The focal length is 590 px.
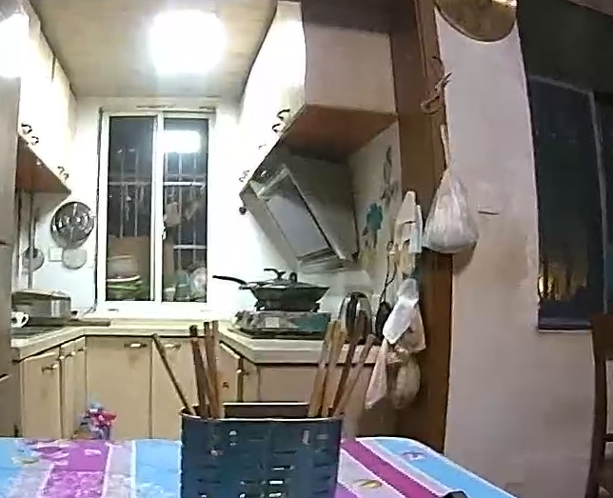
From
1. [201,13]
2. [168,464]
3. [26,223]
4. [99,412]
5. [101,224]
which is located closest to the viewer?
[168,464]

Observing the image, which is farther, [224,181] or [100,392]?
[224,181]

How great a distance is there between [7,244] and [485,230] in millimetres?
1452

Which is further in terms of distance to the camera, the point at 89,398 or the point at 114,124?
the point at 114,124

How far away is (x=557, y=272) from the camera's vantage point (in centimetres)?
201.8

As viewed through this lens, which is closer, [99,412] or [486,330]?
[486,330]

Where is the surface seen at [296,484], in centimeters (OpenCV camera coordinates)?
(-0.4, 20.6, 49.0)

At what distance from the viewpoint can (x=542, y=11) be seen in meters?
2.18

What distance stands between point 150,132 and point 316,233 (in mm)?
1715

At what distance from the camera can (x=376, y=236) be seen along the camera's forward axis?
2449 millimetres

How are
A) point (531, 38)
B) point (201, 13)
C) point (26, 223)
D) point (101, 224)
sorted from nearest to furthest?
point (531, 38) < point (201, 13) < point (26, 223) < point (101, 224)

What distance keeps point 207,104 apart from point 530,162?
2.59m

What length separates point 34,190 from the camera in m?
3.50

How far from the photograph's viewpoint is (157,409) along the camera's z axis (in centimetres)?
325.3

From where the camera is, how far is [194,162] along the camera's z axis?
4.01 meters

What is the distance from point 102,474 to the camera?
2.287 ft

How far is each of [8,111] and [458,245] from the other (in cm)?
135.0

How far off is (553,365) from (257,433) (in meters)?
1.72

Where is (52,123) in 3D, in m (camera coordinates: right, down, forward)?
(-1.361, -0.728, 2.975)

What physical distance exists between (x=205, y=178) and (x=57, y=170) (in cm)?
116.4

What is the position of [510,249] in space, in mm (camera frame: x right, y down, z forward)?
(692, -15, 1902)

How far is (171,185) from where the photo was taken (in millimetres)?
3966

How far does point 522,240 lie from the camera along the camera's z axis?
1.92 metres
